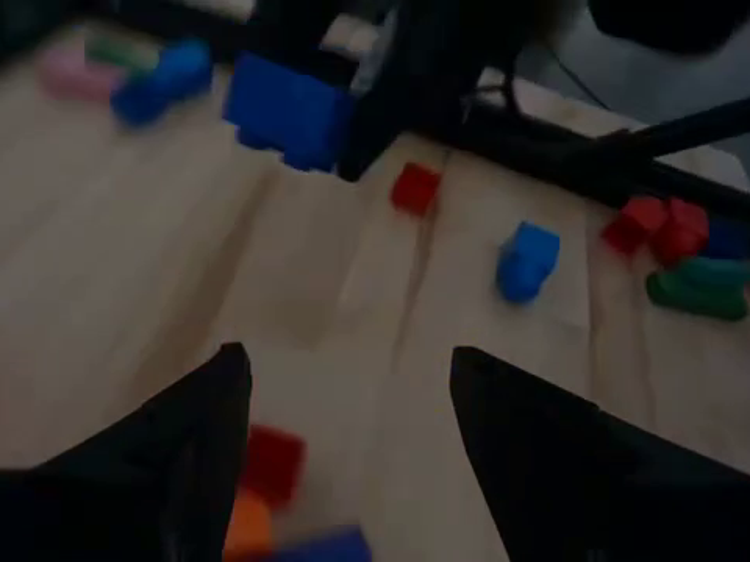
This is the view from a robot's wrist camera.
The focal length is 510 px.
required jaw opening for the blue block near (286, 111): 2 centimeters
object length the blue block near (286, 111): 3 centimeters
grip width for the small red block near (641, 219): 3 centimeters
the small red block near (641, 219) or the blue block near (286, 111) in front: the blue block
